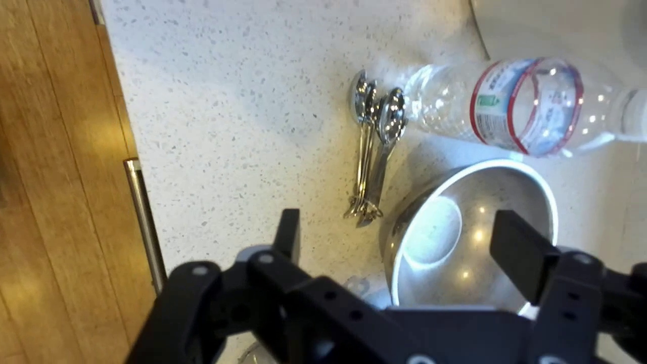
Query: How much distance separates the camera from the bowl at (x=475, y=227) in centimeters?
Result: Estimated at 42.7 cm.
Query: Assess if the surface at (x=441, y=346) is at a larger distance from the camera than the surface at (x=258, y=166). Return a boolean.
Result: false
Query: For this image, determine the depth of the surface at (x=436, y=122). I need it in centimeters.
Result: 31.6 cm, roughly.
